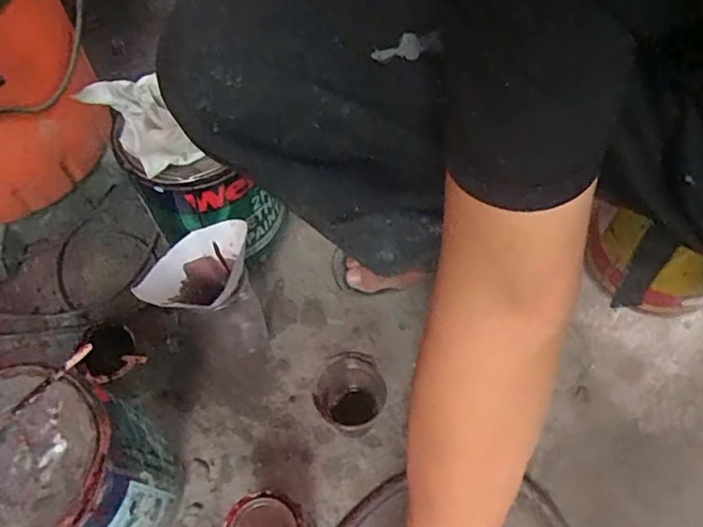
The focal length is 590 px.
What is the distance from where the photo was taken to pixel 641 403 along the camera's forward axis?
0.663 m

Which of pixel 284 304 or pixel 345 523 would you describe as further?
pixel 284 304

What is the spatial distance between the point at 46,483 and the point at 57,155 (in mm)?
414

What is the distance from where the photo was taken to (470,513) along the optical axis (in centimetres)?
37.2

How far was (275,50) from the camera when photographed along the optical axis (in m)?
0.339

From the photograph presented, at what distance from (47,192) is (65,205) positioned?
0.053 m

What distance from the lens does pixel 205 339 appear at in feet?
2.343

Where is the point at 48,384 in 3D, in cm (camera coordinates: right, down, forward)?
(-25.7, 10.2, 49.6)

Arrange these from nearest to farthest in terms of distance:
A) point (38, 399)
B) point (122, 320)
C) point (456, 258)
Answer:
point (456, 258) → point (38, 399) → point (122, 320)

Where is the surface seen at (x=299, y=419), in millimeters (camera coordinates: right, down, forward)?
(-60, 177, 675)

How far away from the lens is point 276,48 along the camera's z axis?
1.112ft

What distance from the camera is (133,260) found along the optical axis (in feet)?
2.594

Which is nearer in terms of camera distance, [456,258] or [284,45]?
[456,258]

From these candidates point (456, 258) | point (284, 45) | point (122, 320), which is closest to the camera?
point (456, 258)

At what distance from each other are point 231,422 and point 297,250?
23.6cm

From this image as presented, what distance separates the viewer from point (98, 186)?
2.684 feet

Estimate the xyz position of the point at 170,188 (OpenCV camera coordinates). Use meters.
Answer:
(-0.181, -0.075, 0.581)

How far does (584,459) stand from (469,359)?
0.397m

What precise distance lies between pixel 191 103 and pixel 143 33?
2.544 ft

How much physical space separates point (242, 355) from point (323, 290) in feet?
0.423

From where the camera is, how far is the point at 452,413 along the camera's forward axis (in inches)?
13.43

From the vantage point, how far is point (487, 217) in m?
0.283
